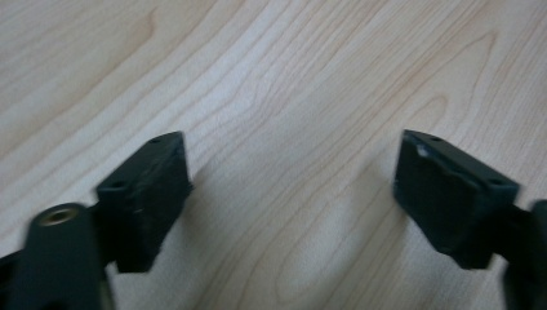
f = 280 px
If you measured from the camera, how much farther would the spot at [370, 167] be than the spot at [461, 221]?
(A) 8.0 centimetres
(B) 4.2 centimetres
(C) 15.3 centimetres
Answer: B
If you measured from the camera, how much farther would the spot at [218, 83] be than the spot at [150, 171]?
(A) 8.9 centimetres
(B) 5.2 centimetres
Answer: B
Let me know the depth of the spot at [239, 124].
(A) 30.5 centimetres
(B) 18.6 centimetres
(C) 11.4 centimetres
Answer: C
